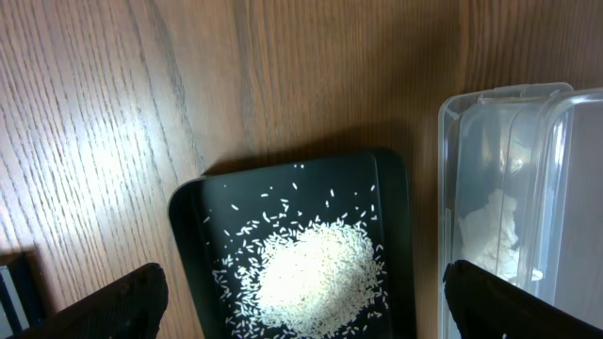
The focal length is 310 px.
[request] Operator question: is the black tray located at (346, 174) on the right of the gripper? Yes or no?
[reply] yes
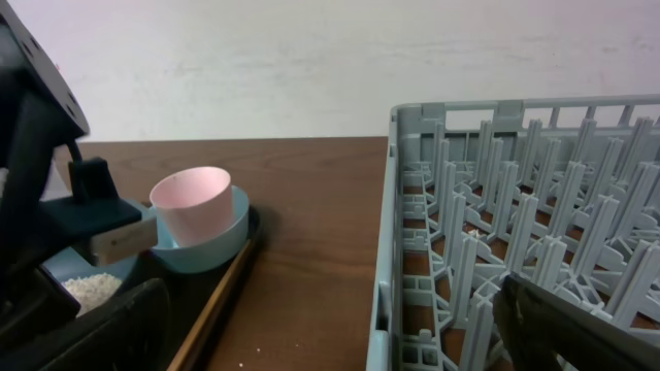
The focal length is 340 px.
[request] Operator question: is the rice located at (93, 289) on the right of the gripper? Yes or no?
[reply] no
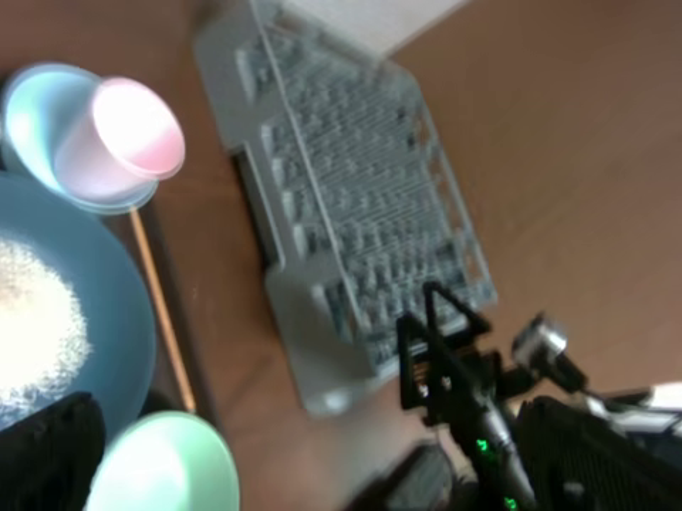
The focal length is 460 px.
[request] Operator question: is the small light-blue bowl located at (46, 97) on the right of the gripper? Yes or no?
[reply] no
